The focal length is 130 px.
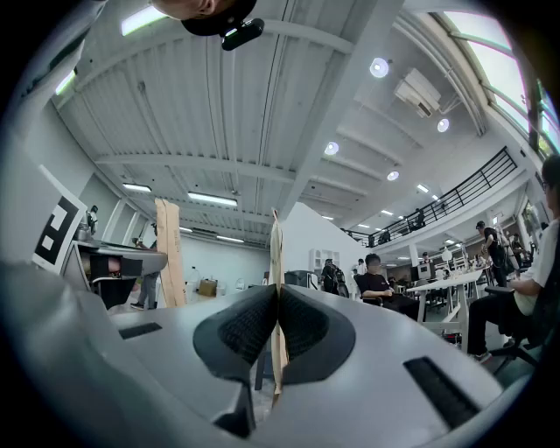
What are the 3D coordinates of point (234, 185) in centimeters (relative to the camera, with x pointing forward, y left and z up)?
(266.8, 97.0, 77.9)

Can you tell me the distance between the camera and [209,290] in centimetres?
441.8

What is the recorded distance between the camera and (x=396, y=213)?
18.305ft

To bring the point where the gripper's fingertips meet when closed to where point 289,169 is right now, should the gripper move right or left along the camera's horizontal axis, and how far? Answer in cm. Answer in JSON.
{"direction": "right", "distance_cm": 16.9}

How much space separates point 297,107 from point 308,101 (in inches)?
5.41

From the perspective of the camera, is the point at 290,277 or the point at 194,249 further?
the point at 194,249

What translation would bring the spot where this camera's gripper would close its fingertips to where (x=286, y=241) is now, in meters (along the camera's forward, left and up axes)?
(3.515, -0.196, -0.483)

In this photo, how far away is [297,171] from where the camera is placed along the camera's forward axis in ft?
6.657

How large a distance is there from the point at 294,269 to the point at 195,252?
4233 mm

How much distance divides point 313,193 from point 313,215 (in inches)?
120.83

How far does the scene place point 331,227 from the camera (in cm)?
457.2

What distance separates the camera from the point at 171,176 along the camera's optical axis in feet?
8.099

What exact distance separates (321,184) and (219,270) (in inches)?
247.18

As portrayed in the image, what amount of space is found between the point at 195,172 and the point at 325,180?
5658mm

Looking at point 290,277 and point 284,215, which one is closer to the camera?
point 290,277

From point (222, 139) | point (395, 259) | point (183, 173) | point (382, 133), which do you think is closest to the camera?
point (222, 139)

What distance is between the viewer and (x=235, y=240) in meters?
5.215

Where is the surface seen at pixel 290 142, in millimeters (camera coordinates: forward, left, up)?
(1713, -159, 1134)

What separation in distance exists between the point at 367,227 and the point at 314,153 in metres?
7.608

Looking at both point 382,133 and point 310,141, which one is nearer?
point 310,141

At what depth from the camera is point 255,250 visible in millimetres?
5640

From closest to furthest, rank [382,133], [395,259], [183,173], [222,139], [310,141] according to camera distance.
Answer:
[310,141], [222,139], [183,173], [382,133], [395,259]

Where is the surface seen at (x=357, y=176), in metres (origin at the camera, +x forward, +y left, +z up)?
(5.860, -3.881, 2.272)

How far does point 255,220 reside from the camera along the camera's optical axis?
3824mm

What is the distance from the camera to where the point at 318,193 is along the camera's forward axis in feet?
23.620

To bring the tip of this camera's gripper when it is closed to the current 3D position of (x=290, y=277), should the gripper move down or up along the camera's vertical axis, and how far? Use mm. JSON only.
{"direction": "down", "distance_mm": 1109}

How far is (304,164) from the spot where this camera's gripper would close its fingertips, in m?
1.911
